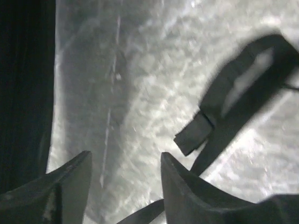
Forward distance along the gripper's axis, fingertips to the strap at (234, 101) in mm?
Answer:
About 42 millimeters
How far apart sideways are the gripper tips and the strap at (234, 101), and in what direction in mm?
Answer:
Right: 80 millimeters
